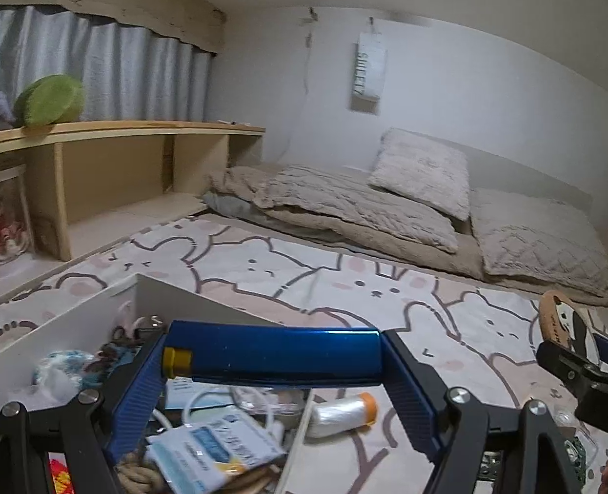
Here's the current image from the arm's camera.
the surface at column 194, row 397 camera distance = 25.2 centimetres.
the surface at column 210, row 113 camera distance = 137.3 centimetres.
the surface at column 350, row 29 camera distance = 108.2 centimetres.
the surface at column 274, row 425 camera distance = 25.6 centimetres.
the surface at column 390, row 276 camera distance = 75.8 centimetres.
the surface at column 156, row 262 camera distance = 61.8 centimetres.
